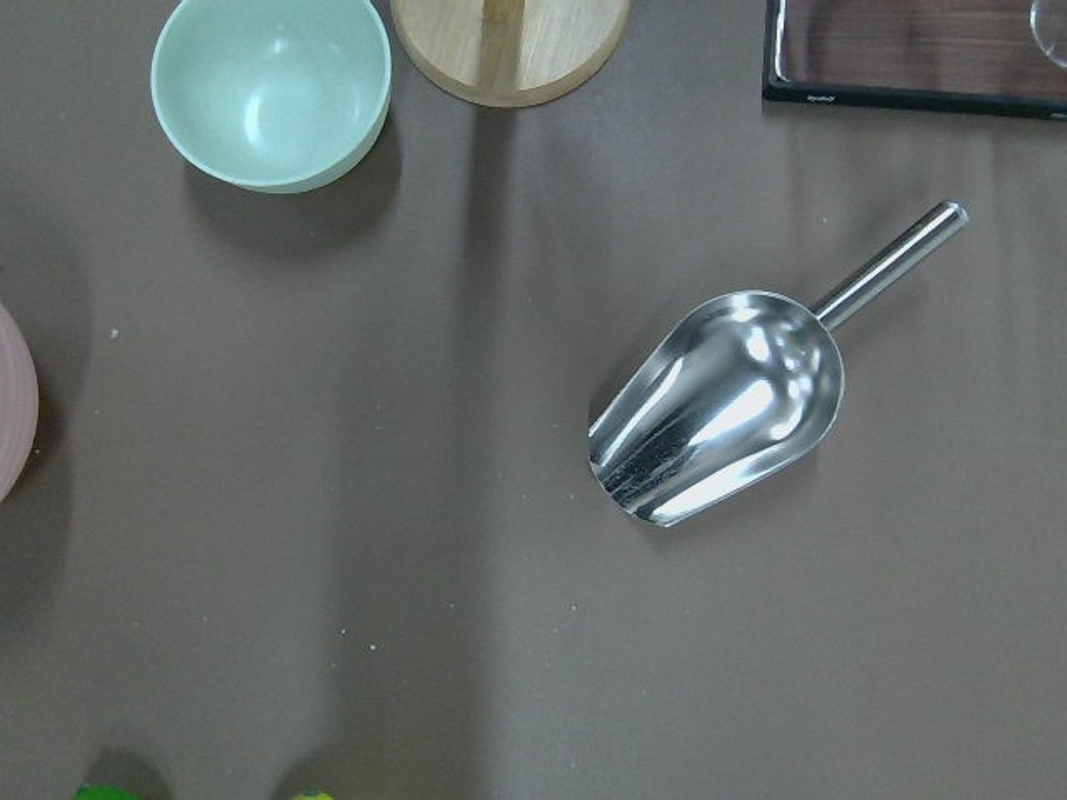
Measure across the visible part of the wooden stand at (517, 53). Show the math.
Physical span ≈ 12.4 cm
Opposite edges: (409, 53), (609, 53)
Span in pixels = 609 - 409 = 200 px
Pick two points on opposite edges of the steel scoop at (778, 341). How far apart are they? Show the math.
Physical span ≈ 8.5 cm
Opposite edges: (753, 291), (826, 432)
Span in pixels = √((826 - 753)² + (432 - 291)²) = 159 px
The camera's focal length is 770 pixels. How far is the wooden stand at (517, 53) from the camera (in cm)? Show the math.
Distance = focal length × physical span / span in pixels = 770 × 12.4 / 200 = 47.7 cm
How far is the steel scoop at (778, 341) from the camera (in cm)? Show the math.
Distance = focal length × physical span / span in pixels = 770 × 8.5 / 159 = 41.2 cm
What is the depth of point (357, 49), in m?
0.452
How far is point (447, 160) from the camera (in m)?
0.477
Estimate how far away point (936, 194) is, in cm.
46.4
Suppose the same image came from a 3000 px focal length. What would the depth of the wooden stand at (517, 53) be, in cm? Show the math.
Distance = focal length × physical span / span in pixels = 3000 × 12.4 / 200 = 186.0 cm
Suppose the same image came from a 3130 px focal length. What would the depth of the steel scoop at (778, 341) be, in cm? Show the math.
Distance = focal length × physical span / span in pixels = 3130 × 8.5 / 159 = 167.3 cm
